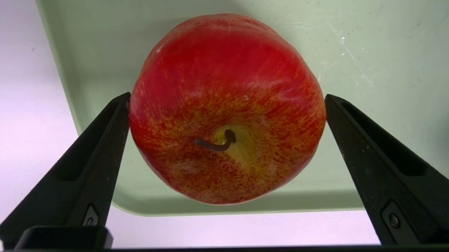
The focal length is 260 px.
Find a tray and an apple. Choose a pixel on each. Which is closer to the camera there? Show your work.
Tray: pixel (369, 18), depth ≈ 13.5 cm
Apple: pixel (227, 112), depth ≈ 8.3 cm
Comparison: 8.3 < 13.5
Closer: apple
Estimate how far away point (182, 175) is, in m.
0.096
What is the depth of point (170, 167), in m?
0.094
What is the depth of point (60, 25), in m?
0.138
